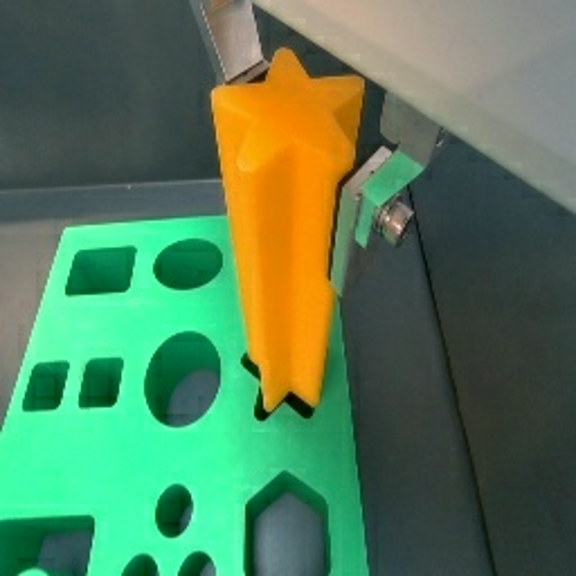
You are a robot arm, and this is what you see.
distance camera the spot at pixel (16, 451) approx. 22.3 cm
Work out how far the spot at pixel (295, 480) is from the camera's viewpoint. approx. 21.8 cm
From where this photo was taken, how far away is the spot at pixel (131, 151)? approx. 37.6 cm
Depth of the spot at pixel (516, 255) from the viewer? approx. 26.3 cm
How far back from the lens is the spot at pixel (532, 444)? approx. 22.5 cm
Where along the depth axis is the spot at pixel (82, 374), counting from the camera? approx. 24.4 cm
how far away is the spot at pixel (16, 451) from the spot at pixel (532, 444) approx. 33.2 cm
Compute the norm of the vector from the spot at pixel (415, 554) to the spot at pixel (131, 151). approx. 37.9 cm
